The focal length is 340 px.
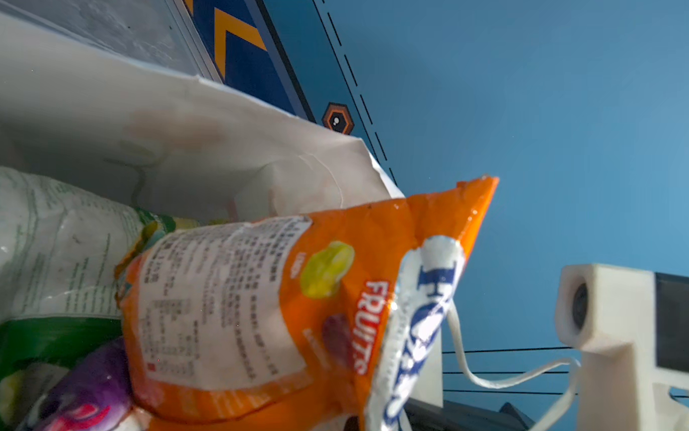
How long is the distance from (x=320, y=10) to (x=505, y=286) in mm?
381

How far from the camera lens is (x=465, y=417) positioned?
0.13m

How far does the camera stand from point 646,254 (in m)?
0.32

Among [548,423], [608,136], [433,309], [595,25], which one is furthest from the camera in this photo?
[608,136]

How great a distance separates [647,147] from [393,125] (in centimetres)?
24.9

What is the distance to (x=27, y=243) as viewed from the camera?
5.61 inches

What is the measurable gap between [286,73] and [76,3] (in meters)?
0.21

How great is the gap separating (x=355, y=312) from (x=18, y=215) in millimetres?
144

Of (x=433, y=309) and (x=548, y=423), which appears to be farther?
(x=548, y=423)

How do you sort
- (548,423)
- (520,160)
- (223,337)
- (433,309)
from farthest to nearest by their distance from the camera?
(520,160), (548,423), (223,337), (433,309)

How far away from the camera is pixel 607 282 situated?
0.12 meters

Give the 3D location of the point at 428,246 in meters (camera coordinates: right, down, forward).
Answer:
(0.020, 0.007, 0.079)

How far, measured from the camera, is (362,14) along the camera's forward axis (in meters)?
0.39

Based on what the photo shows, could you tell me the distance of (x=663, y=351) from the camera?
0.10 meters

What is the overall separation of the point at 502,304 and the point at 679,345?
341 mm

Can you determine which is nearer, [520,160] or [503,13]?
[503,13]

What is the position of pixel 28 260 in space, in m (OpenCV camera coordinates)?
(-0.126, 0.017, 0.144)

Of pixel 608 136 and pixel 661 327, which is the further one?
pixel 608 136

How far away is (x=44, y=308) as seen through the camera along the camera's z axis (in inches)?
5.86

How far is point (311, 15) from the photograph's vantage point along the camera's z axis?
41.4 cm

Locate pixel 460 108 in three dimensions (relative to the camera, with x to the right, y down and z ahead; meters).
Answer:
(0.126, -0.107, 0.366)

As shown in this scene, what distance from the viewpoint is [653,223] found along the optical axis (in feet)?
1.02

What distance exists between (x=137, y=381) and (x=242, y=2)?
0.45 m
